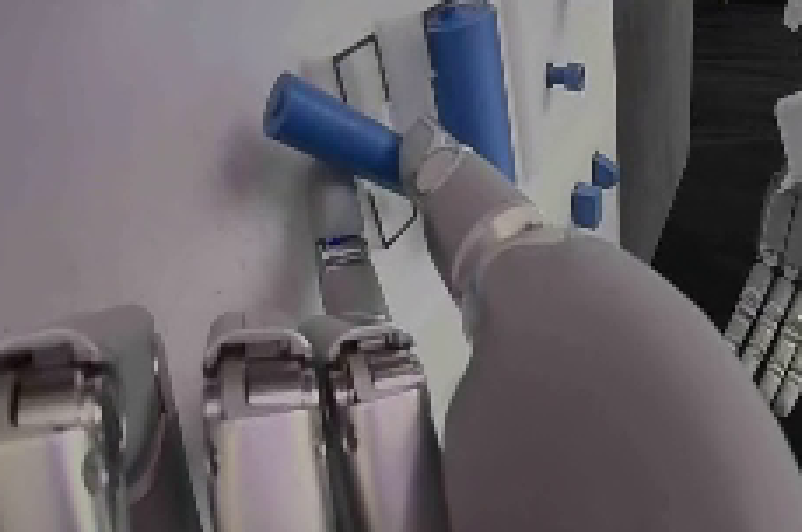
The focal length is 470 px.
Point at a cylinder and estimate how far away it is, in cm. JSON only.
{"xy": [464, 47], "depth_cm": 15.1}
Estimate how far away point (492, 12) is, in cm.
15.5
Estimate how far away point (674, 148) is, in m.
0.63
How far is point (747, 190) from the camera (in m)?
1.29
